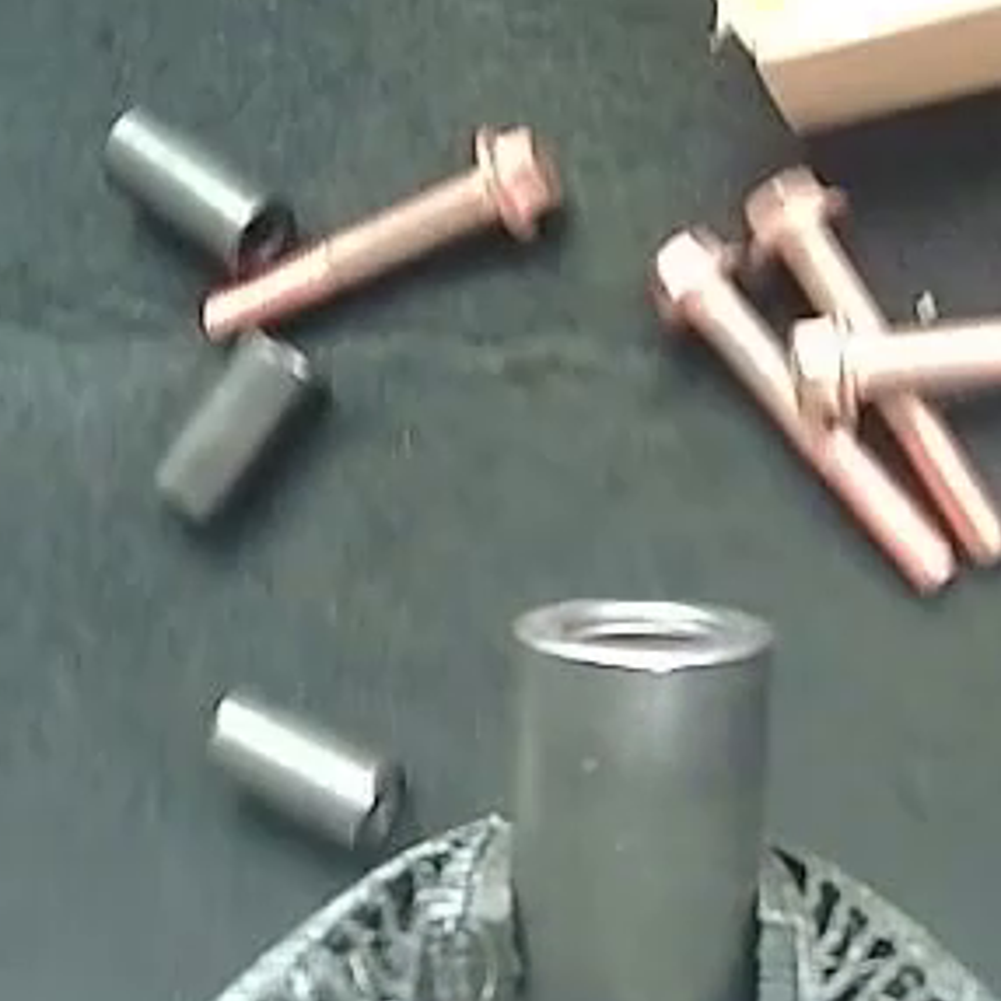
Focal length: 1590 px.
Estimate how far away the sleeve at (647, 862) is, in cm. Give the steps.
True span: about 1.9 cm
Endpoints: (511, 860), (760, 865)
Apparent span = sqrt((760 - 511)^2 + (865 - 860)^2) = 249 px
Depth = focal length * true span / apparent span = 1590 * 1.9 / 249 = 12.1 cm
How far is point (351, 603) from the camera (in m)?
0.319
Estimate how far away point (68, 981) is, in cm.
33.1
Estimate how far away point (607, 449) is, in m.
0.308
